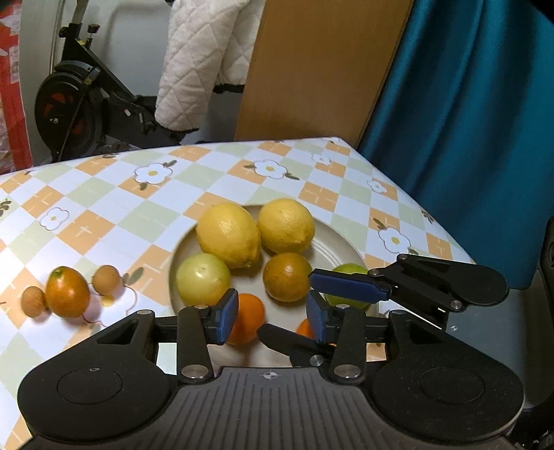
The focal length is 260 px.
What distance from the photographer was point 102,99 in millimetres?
794

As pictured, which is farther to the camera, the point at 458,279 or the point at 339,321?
the point at 458,279

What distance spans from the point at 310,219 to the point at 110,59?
1344 mm

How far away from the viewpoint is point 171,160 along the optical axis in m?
0.37

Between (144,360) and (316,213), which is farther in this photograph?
(316,213)

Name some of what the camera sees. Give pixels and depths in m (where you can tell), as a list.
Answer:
- small orange [248,318]
- plate [341,248]: 0.277 m
- checked tabletop [104,201]: 0.274 m
- pale green fruit [203,279]: 0.188 m
- brownish orange [286,277]: 0.210 m

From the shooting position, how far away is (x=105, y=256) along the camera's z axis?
0.733ft

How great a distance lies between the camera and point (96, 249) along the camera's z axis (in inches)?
8.90

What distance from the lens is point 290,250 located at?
0.790 ft

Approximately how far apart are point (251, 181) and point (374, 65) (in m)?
0.42

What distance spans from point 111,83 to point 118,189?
0.81 metres

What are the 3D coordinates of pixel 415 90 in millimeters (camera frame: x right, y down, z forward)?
(334, -334, 464)

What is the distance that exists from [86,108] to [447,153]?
1.25 m

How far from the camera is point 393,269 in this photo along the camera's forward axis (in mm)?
164

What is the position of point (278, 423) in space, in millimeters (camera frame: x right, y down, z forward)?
(1, 38, 42)

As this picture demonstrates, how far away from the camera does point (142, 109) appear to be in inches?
26.76

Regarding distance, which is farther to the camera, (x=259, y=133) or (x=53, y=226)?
(x=259, y=133)

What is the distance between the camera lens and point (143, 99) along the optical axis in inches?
28.85
